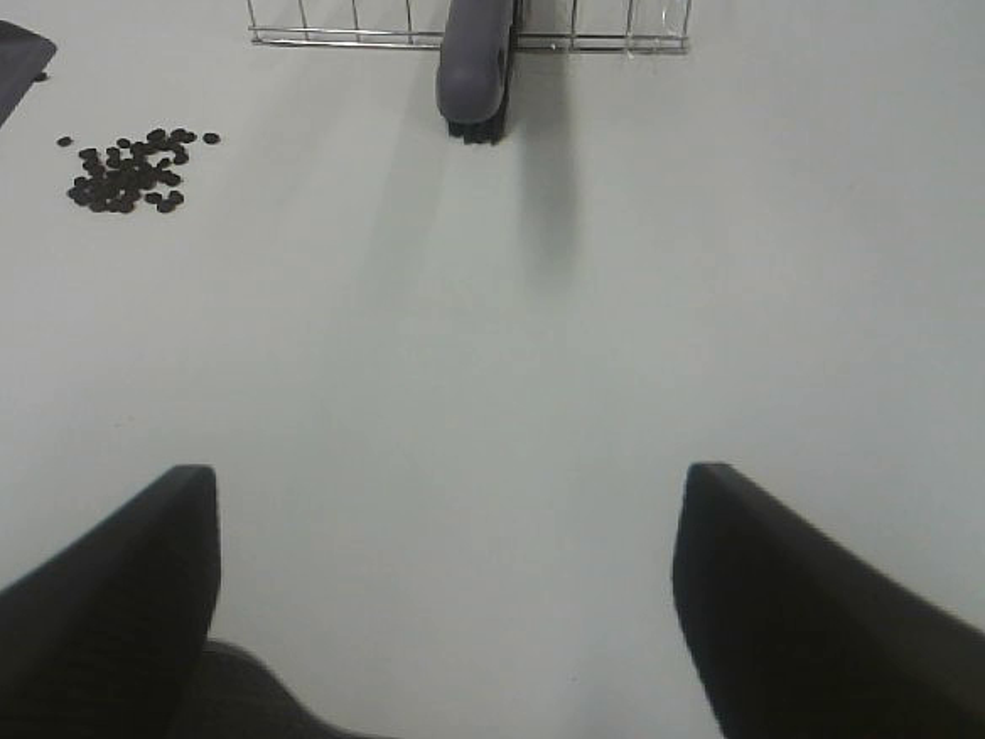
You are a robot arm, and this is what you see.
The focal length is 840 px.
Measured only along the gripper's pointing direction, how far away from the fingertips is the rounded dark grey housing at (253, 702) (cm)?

Around 14.8cm

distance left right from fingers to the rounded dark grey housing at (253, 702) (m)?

Left 0.070m

